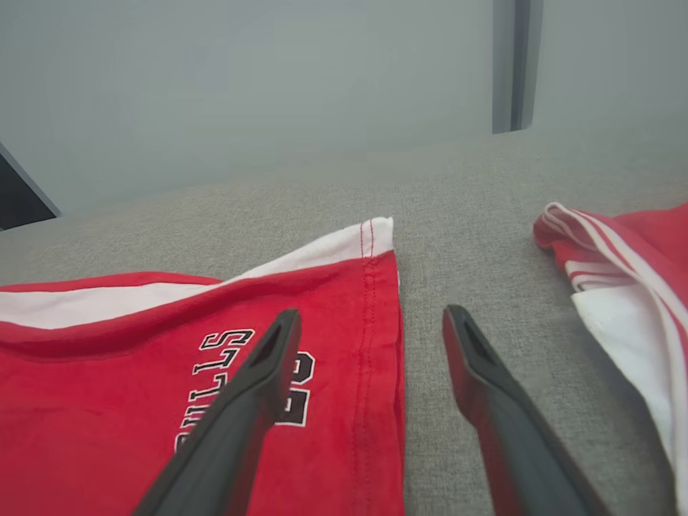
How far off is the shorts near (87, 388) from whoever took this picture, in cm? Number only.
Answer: 18.5
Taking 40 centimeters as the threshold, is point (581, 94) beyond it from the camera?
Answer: yes
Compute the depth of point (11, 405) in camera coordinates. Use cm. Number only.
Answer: 17.9
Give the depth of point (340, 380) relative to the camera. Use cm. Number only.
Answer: 15.0
